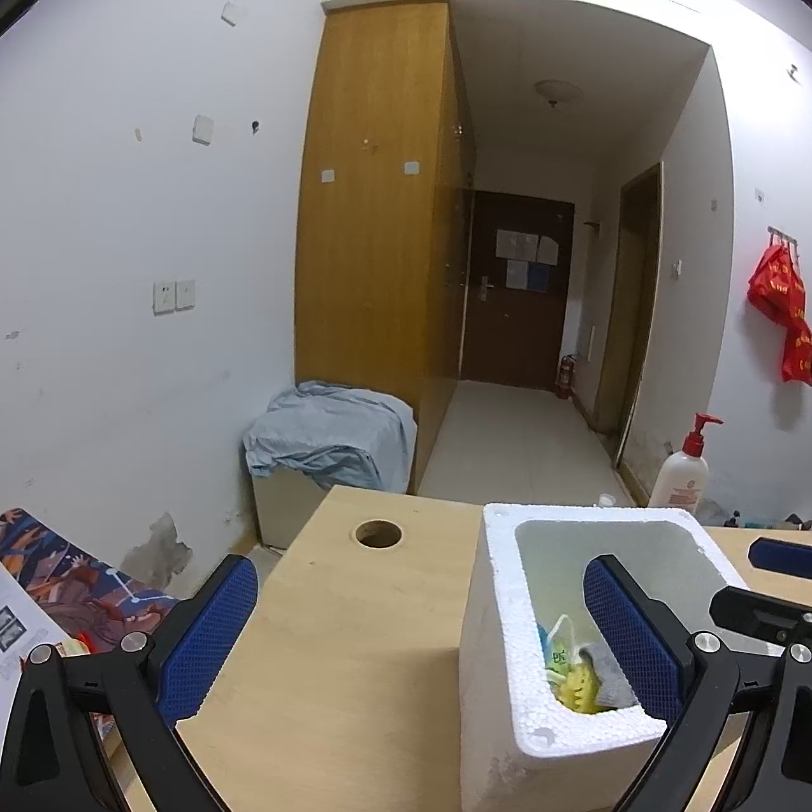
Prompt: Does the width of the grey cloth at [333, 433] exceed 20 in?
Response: Yes.

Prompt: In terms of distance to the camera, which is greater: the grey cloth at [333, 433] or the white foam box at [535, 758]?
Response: The grey cloth is more distant.

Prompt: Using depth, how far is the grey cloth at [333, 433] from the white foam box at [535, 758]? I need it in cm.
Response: 132.5 cm or so.

